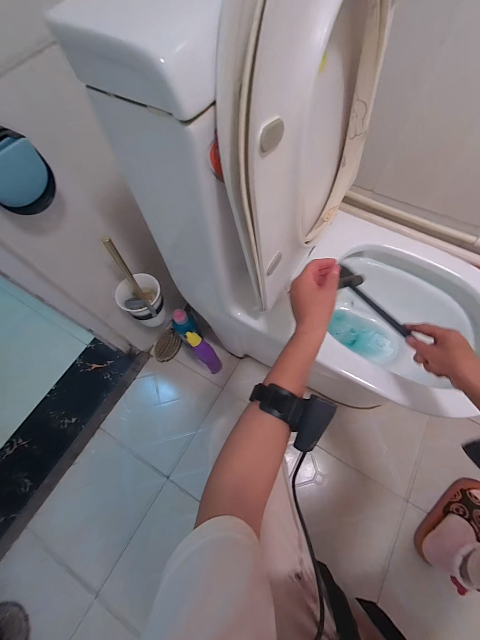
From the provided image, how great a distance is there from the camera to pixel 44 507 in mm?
717

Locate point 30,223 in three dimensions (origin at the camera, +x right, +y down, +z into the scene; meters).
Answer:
(-0.344, -0.158, 0.441)

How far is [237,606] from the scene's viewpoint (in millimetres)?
201

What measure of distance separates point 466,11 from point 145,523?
1.304m

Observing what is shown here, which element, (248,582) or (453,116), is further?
(453,116)

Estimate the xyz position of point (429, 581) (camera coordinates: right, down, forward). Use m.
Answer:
(0.447, 0.618, 0.635)

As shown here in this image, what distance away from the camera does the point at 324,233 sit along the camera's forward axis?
1.906 feet

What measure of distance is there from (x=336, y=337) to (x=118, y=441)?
70.6 centimetres

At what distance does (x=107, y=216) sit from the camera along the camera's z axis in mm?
564

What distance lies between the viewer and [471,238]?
2.497 feet

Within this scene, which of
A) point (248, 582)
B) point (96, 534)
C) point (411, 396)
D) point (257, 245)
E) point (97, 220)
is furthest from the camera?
point (96, 534)

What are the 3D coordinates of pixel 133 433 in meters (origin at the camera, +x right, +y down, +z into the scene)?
(-0.329, 0.349, 0.830)

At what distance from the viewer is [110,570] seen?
68.7cm

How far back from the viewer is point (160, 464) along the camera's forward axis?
795 millimetres

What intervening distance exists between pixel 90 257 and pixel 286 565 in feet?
2.097

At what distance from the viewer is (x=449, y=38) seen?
50.6 cm

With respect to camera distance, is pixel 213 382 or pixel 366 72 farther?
pixel 213 382

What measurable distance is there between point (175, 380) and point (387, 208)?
0.857 metres

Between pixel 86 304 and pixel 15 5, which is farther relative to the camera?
pixel 86 304

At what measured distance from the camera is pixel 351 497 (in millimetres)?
740

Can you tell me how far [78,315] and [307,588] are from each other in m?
0.672

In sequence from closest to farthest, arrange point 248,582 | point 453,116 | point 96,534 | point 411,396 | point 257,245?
point 248,582
point 257,245
point 411,396
point 453,116
point 96,534

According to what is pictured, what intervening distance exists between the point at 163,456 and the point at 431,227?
104.1 cm
